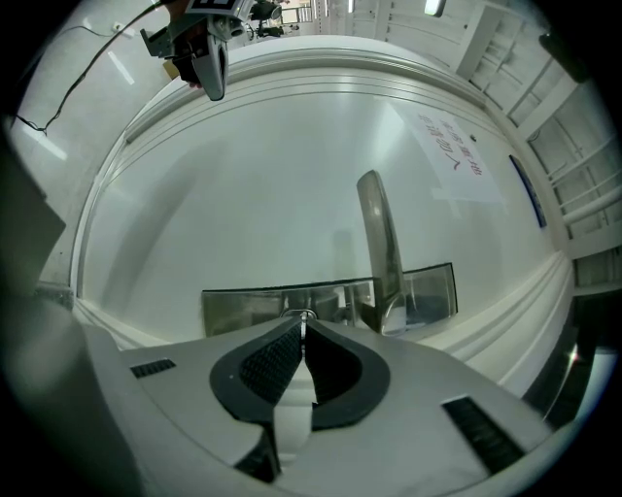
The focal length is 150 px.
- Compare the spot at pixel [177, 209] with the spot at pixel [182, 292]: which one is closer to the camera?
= spot at pixel [182, 292]
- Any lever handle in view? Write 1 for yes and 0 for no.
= 1
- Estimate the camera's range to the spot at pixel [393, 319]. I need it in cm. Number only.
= 9.4
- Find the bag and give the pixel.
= bag not found
